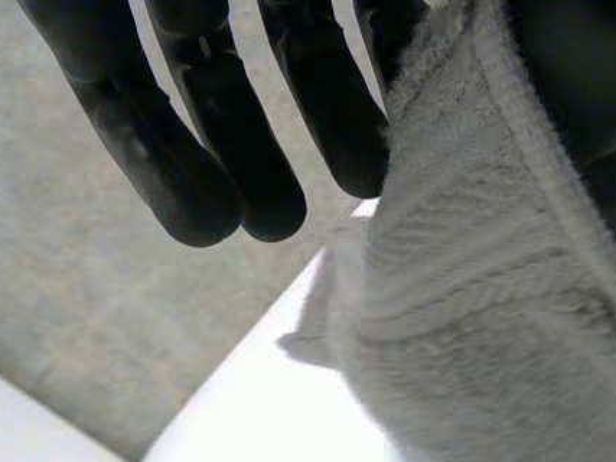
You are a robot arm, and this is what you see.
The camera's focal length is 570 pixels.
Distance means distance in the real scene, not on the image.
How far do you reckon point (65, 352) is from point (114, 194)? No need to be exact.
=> 7 inches.
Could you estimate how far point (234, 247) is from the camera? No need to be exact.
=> 25 inches.
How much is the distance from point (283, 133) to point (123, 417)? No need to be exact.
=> 14 inches.
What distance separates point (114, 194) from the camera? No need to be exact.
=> 24 inches.
